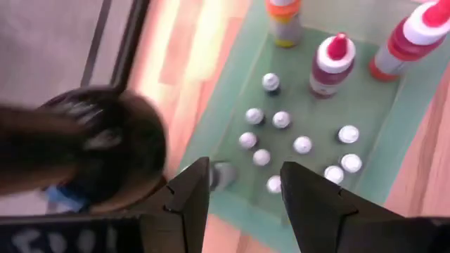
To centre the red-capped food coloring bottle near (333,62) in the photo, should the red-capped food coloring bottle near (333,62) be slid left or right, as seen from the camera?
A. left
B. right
A. left
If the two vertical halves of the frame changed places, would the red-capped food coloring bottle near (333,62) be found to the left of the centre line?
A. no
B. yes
B. yes
